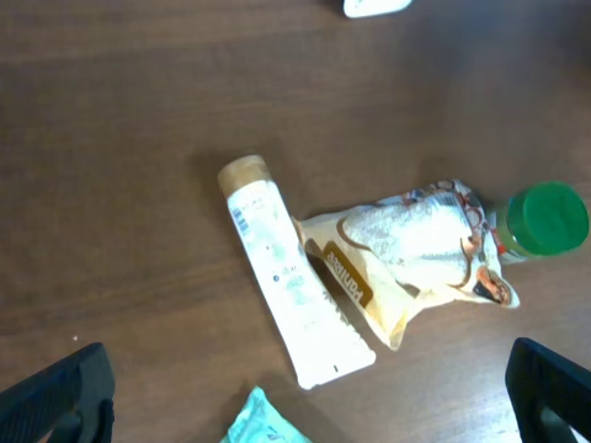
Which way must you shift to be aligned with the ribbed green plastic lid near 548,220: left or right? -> Right.
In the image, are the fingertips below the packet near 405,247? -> Yes.
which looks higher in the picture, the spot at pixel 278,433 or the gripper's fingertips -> The gripper's fingertips.
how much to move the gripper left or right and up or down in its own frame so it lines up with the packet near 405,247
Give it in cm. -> 9.0 cm to the right; 11.9 cm down.
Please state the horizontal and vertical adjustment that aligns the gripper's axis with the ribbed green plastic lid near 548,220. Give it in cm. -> 20.9 cm to the right; 8.1 cm down.
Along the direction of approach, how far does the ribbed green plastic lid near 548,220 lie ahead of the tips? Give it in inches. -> Roughly 9.7 in.
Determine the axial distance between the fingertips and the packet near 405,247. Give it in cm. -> Roughly 26.5 cm.
